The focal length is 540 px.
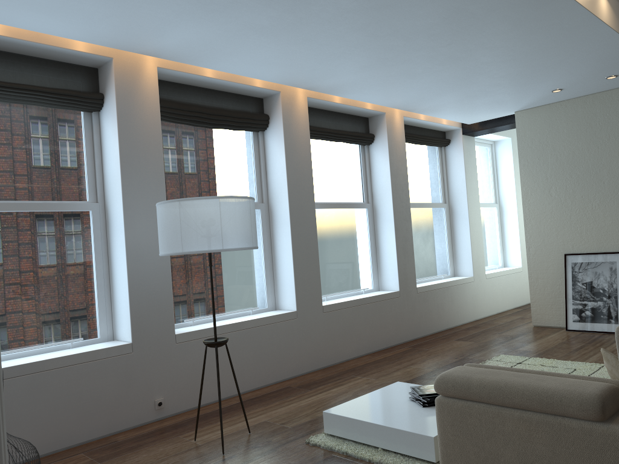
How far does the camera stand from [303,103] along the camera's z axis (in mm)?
5909

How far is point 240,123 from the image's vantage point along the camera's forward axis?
18.3ft

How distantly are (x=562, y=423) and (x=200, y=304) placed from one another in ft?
12.1

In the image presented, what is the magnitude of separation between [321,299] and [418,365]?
125 centimetres

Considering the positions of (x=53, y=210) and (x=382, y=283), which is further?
(x=382, y=283)

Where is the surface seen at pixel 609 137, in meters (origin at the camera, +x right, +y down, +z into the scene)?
(3.73, -1.17, 6.65)

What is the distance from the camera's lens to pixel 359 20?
3994 millimetres

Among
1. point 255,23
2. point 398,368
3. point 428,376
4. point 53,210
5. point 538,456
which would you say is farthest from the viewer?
point 398,368

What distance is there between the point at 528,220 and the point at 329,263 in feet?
9.74

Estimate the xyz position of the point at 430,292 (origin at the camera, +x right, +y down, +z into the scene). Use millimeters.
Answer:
(1672, 834, 7433)

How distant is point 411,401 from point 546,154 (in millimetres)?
4731

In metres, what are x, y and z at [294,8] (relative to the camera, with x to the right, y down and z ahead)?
(-0.10, -1.55, 3.71)

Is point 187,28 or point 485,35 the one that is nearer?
point 187,28

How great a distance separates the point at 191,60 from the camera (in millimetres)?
4548

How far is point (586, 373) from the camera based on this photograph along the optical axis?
15.8 feet

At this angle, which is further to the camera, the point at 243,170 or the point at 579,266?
the point at 579,266

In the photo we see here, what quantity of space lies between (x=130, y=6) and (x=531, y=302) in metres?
6.28

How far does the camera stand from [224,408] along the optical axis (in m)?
4.63

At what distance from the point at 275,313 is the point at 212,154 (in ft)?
5.74

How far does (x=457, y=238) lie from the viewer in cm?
849

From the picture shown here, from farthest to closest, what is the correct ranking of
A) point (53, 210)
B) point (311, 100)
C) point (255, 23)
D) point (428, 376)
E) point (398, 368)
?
point (311, 100)
point (398, 368)
point (428, 376)
point (53, 210)
point (255, 23)

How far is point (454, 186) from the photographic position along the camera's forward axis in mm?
8500

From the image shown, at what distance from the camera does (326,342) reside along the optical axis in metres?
5.91
